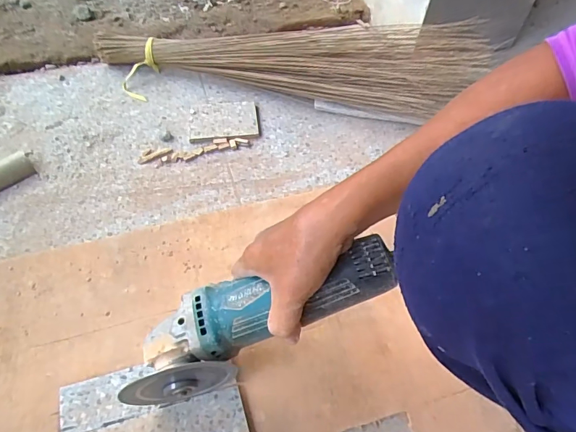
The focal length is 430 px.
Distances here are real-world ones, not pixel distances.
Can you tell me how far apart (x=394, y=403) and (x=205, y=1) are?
806 millimetres

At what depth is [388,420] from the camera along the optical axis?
1.470 feet

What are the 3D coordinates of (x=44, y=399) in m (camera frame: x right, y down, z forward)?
(-0.250, 0.188, 0.443)

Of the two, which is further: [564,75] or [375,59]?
[375,59]

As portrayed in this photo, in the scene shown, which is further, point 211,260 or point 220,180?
point 220,180

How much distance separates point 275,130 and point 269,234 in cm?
34.8

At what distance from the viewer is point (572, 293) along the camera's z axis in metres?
0.149

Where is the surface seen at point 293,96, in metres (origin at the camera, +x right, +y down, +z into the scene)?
(0.010, -0.199, 0.721)

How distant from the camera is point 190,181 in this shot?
2.064 feet

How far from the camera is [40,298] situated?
507 millimetres

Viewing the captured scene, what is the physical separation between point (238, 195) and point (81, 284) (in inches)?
9.16

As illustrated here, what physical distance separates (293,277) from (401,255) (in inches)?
6.09

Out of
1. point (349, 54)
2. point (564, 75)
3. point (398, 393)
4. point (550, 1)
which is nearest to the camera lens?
point (564, 75)

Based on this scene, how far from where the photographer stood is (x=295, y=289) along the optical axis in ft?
1.162

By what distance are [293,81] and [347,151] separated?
14.3 cm

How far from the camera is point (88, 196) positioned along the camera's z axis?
60.9 centimetres

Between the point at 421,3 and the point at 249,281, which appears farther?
the point at 421,3

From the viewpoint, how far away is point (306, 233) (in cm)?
35.2

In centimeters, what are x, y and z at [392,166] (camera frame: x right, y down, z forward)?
(8.4, -4.0, 34.9)

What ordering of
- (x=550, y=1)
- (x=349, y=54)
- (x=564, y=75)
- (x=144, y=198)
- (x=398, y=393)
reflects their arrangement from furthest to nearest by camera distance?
(x=550, y=1)
(x=349, y=54)
(x=144, y=198)
(x=398, y=393)
(x=564, y=75)

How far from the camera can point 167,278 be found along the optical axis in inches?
20.81

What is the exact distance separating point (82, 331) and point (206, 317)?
0.187 meters

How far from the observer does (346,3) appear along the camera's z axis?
0.887 metres
